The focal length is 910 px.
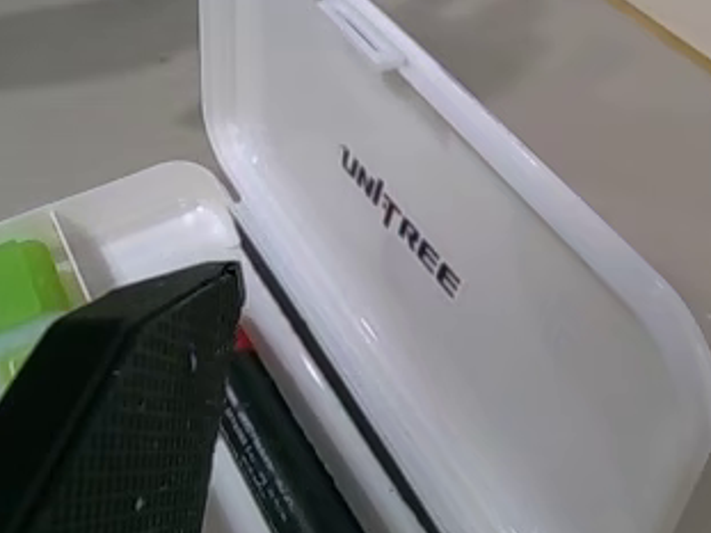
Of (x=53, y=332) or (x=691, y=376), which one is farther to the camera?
(x=691, y=376)

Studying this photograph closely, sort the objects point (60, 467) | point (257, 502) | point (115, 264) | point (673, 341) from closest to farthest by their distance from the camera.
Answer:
point (60, 467) → point (673, 341) → point (257, 502) → point (115, 264)

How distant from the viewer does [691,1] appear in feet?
1.271

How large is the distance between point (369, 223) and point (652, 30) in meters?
0.222

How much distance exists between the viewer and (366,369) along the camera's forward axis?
0.228m

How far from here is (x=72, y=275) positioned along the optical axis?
0.281 meters

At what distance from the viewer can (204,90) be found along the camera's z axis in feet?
0.915

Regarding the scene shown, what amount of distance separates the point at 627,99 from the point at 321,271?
0.531 feet

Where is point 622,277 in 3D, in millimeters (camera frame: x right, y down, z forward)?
(38, 2, 125)

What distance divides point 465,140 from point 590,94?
0.202 meters

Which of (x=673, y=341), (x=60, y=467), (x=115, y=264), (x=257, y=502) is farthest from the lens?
(x=115, y=264)

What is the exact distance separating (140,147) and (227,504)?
0.503 ft

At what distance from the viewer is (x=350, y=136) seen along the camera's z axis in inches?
8.30

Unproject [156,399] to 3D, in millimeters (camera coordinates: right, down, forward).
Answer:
(-17, 11, 79)

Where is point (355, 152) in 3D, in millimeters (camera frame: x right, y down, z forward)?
(0, -27, 210)

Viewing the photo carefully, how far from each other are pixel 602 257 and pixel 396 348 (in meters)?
0.099

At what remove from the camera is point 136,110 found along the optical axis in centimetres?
34.8

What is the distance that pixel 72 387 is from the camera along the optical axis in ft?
0.230

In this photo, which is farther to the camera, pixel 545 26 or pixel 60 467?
pixel 545 26

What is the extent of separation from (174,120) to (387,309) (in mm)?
159

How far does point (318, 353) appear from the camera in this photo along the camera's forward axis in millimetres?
247

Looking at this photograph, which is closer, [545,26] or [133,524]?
[133,524]

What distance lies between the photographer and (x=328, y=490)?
208mm
